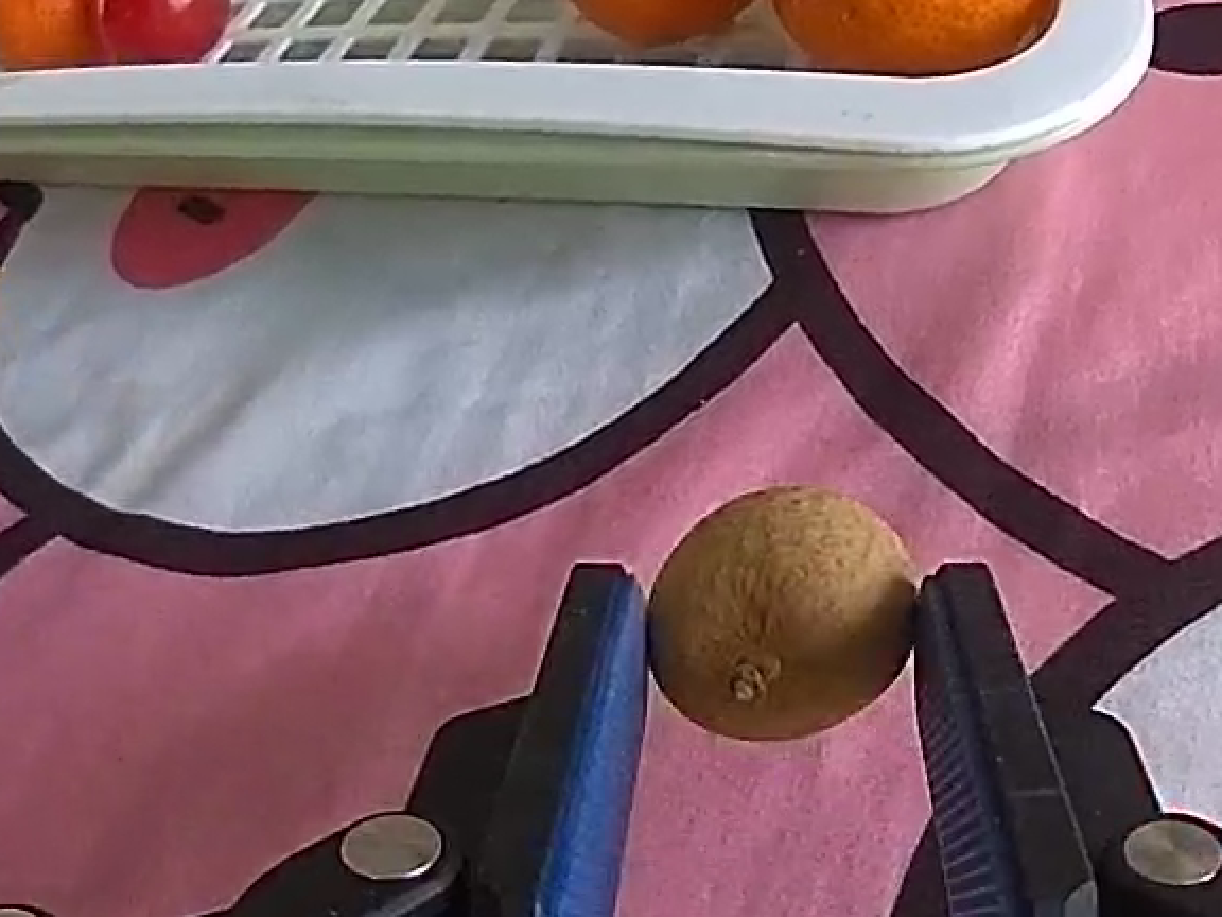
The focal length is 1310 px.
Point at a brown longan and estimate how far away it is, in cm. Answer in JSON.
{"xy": [783, 612], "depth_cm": 11.6}
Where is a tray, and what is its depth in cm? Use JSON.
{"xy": [438, 102], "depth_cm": 18.4}
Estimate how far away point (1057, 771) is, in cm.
8.6
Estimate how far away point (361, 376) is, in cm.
19.7
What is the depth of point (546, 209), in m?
0.22
